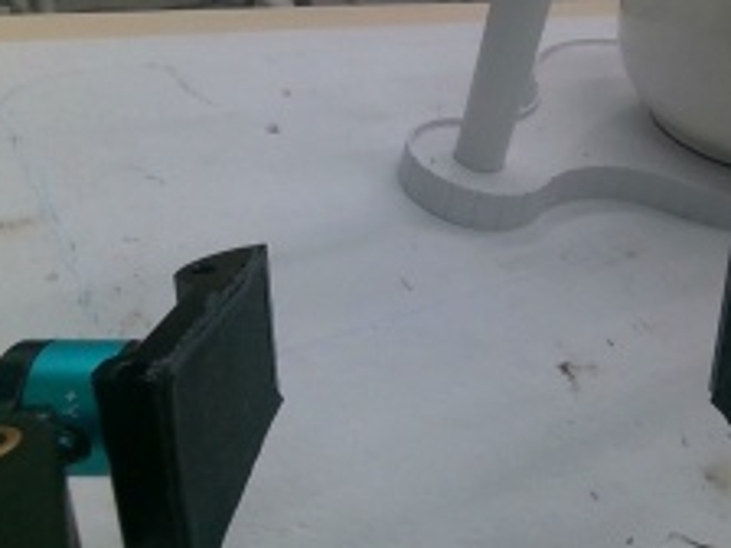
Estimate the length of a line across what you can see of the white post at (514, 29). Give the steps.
True span ≈ 1.9 cm
Opposite edges: (486, 21), (539, 37)
Span in the image = √((539 - 486)² + (37 - 21)²) = 55 px
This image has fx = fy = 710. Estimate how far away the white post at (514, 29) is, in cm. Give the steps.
Depth = focal length · true span / span in the image = 710 · 1.9 / 55 = 24.5 cm
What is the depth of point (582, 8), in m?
0.517
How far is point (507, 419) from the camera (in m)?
0.199
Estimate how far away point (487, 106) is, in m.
0.260
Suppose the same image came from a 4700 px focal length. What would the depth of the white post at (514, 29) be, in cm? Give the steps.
Depth = focal length · true span / span in the image = 4700 · 1.9 / 55 = 162.4 cm
